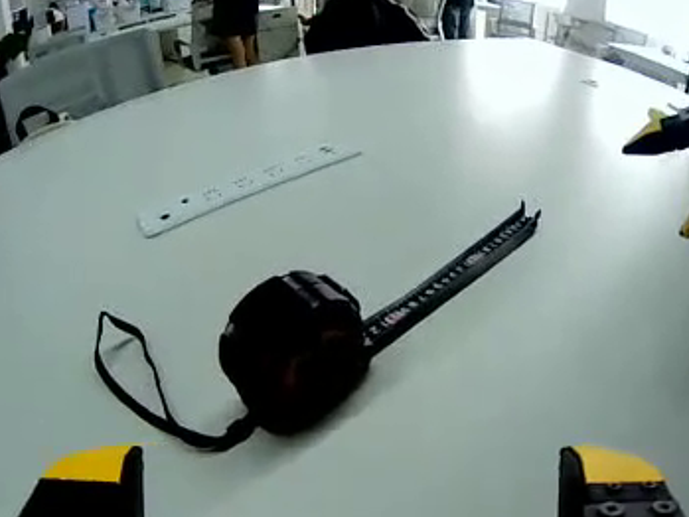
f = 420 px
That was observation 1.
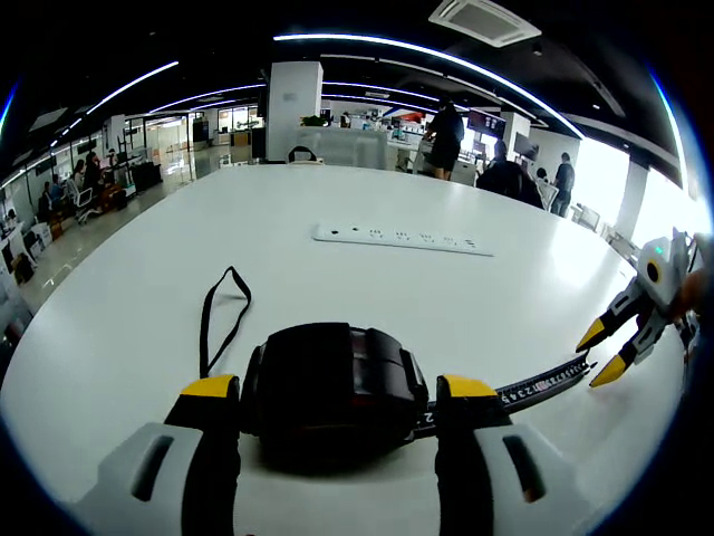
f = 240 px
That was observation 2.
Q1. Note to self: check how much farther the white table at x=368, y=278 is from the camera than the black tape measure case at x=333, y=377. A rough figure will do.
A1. 0.19 metres

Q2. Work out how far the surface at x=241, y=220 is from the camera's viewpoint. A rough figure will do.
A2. 0.36 metres

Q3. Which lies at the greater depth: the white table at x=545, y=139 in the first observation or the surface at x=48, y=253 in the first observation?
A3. the white table at x=545, y=139 in the first observation

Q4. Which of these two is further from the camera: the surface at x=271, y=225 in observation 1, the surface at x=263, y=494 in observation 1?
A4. the surface at x=271, y=225 in observation 1

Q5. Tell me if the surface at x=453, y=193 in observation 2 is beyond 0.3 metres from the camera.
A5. yes

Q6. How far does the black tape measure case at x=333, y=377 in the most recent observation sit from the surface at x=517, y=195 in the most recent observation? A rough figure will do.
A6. 1.41 metres

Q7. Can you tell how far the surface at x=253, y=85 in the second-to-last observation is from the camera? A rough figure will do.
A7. 0.84 metres

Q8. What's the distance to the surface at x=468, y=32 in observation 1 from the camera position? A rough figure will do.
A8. 3.83 metres

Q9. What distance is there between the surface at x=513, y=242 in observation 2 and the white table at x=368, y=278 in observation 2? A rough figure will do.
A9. 0.37 metres

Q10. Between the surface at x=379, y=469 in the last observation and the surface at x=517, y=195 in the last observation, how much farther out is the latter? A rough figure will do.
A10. 0.91 metres

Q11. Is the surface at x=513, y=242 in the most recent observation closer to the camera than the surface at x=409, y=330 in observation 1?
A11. no

